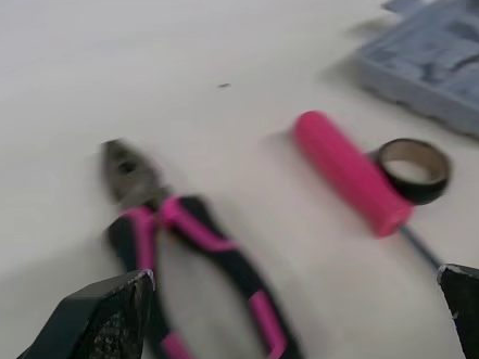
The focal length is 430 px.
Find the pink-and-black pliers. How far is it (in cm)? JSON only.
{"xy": [150, 207], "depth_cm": 19.4}
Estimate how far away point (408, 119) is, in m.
0.258
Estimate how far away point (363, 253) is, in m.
0.191
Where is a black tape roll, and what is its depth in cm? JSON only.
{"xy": [420, 153], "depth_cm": 23.0}
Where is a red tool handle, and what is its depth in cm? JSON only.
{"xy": [338, 158], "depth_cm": 21.7}
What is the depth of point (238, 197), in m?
0.206
